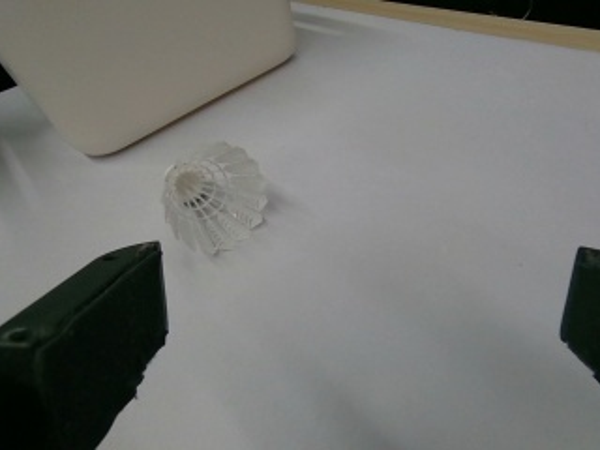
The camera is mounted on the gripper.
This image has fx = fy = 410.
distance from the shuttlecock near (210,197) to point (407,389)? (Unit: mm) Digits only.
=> 174
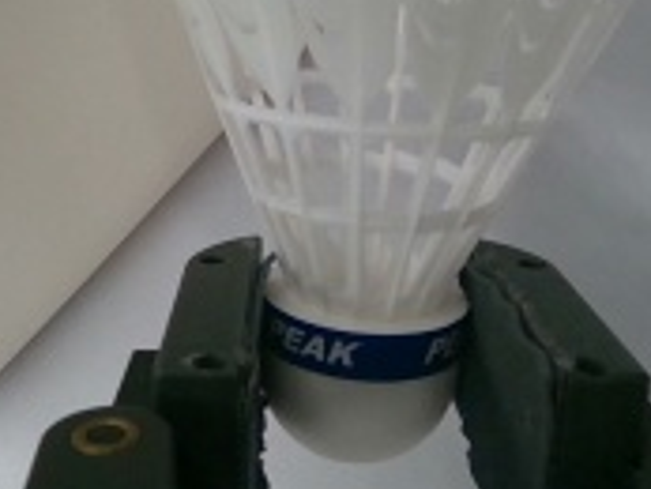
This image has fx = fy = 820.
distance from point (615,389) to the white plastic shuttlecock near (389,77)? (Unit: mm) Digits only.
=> 32
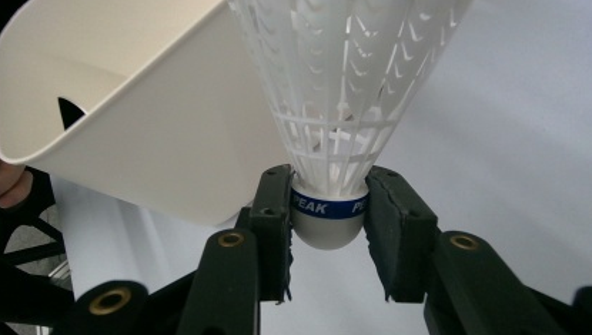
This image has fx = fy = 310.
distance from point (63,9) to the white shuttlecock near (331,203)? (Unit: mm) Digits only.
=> 281
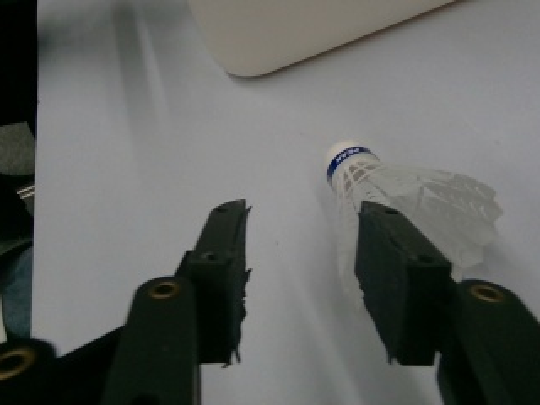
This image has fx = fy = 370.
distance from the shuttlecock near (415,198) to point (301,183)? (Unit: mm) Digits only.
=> 80
